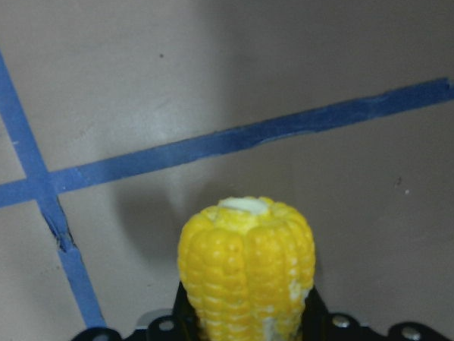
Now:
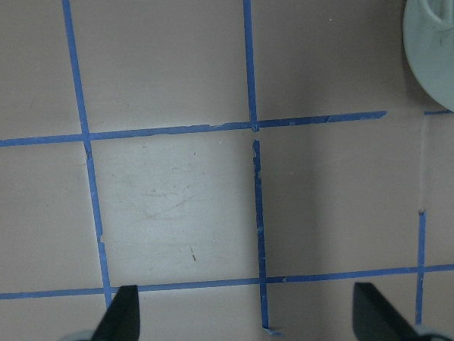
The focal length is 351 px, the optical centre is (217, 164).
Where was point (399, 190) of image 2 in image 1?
out of view
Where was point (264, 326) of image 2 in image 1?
out of view
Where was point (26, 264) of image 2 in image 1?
out of view
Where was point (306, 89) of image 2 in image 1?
out of view
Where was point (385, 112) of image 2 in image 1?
out of view
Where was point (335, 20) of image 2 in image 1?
out of view
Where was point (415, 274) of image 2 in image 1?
out of view
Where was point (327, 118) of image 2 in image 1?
out of view
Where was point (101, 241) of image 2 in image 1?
out of view
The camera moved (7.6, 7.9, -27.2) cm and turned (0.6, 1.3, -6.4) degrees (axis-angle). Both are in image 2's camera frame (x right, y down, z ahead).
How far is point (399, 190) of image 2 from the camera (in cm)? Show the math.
In image 1: out of view, so can't triangulate
Estimated depth ≈ 50.8 cm
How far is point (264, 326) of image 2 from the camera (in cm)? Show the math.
In image 1: out of view, so can't triangulate
Estimated depth ≈ 55.1 cm
